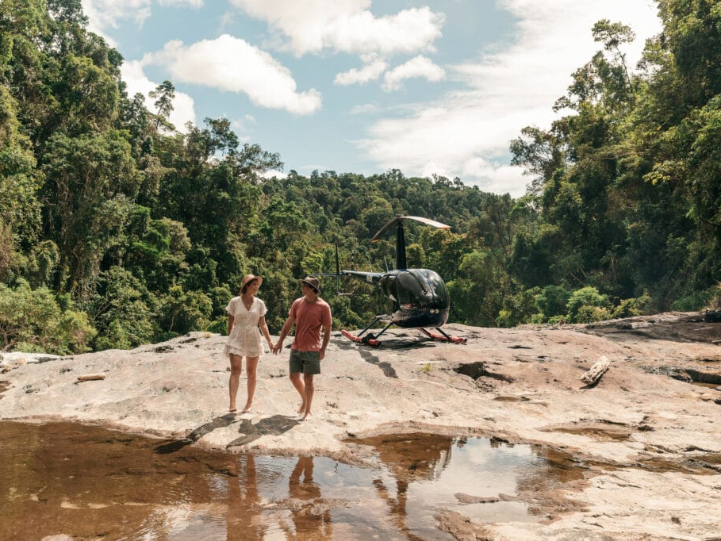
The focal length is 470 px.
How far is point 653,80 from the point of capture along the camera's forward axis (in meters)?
19.4

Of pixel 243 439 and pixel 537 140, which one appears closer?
pixel 243 439

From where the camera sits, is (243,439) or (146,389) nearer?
(243,439)

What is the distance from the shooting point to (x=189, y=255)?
32967 mm

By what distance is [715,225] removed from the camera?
16.1m

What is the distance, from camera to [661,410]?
5975mm

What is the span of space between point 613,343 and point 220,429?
910 cm

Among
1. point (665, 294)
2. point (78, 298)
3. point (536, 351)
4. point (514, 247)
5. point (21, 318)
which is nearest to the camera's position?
point (536, 351)

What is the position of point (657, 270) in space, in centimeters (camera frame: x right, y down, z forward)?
(1957, 3, 3074)

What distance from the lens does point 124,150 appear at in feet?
81.2

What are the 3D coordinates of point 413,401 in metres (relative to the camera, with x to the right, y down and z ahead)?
(0.73, 1.81, 6.40)

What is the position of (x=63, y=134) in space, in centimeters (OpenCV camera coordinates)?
(-1526, -700, 2388)

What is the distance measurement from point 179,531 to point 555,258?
42.8 m

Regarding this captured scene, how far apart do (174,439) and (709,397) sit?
7.10 meters

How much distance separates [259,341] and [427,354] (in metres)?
4.35

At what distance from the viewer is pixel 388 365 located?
26.7ft

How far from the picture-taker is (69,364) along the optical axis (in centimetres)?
905

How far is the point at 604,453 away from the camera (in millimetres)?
4534

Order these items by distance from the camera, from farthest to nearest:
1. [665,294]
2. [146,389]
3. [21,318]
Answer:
1. [665,294]
2. [21,318]
3. [146,389]

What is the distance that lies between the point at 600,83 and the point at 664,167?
23781 mm

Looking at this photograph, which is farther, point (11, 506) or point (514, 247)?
point (514, 247)

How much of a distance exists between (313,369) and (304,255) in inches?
1404

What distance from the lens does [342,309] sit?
43.2 meters
